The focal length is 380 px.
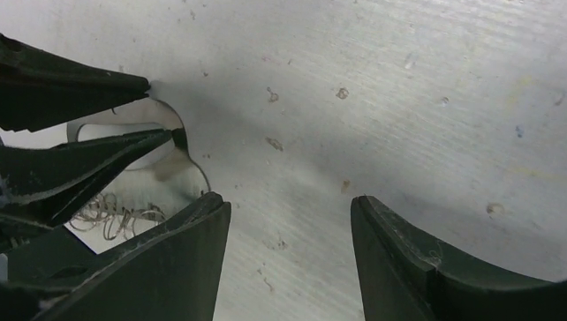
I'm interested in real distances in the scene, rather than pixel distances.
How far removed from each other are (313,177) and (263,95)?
0.05 metres

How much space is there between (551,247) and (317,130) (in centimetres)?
10.4

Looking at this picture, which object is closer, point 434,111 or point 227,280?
point 434,111

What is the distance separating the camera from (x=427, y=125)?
154mm

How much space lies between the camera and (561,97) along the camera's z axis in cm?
12.8

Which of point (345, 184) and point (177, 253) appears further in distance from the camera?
point (345, 184)

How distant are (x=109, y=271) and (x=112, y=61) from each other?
212 mm

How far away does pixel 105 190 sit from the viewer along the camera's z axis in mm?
282

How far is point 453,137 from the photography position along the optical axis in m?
0.15

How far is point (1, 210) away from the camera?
142 millimetres

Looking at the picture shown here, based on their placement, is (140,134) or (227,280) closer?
(140,134)

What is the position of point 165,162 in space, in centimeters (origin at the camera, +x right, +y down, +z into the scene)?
(-7.3, 0.1, 24.1)

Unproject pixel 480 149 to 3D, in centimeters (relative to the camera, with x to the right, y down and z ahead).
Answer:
(7.6, -0.4, 14.5)

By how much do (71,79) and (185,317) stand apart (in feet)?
0.45

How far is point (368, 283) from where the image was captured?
117 mm

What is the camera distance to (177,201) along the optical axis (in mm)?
243

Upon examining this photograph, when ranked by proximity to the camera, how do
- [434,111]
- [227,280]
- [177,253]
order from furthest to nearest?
[227,280], [434,111], [177,253]

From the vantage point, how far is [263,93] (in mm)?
192

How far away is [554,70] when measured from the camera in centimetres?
12.7

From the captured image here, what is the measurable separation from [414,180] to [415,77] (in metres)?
0.04

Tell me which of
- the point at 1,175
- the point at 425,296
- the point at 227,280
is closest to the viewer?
the point at 425,296

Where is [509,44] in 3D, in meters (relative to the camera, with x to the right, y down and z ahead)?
(0.081, -0.042, 0.133)

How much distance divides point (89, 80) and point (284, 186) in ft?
0.36
